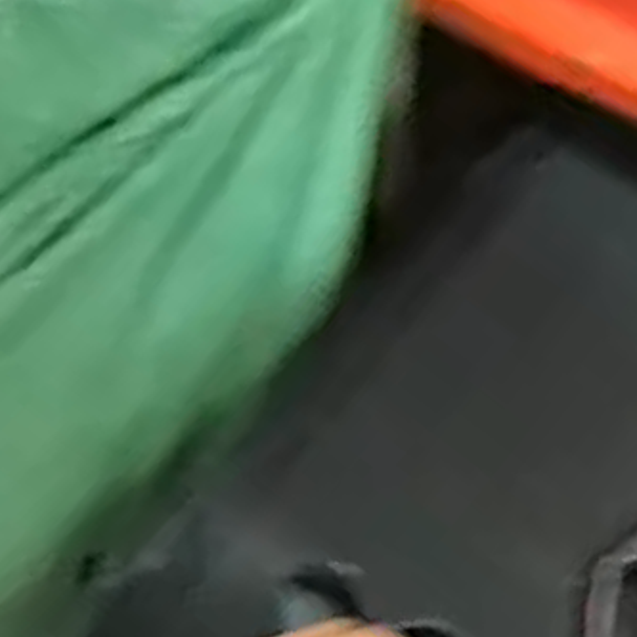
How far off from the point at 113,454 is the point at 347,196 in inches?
6.61

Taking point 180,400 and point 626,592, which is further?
point 180,400

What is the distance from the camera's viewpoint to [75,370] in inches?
22.74

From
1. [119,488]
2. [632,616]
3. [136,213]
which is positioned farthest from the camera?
[119,488]

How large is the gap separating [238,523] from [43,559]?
0.478ft

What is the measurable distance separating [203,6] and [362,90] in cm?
9.2

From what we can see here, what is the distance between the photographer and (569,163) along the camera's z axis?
25.57 inches

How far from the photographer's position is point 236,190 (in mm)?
577

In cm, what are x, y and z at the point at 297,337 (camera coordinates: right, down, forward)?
(-1.0, 1.0, 63.6)

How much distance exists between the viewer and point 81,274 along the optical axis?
56.0 centimetres

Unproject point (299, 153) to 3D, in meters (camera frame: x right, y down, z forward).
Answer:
(-0.008, -0.075, 0.585)

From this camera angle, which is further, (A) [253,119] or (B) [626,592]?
(A) [253,119]

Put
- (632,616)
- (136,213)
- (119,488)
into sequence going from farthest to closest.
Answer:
(119,488)
(136,213)
(632,616)

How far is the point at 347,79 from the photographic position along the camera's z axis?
0.582 m

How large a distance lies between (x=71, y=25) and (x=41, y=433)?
0.182 metres

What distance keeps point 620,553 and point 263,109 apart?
0.812 feet

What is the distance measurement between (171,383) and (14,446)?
0.078m

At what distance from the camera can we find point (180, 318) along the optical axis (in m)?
0.594

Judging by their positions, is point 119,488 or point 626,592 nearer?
point 626,592

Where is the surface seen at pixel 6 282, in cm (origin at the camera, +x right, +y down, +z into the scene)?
(-13.2, -1.5, 54.7)

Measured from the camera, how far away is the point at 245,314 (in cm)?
61.1

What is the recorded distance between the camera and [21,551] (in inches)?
23.88

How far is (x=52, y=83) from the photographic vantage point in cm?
53.1
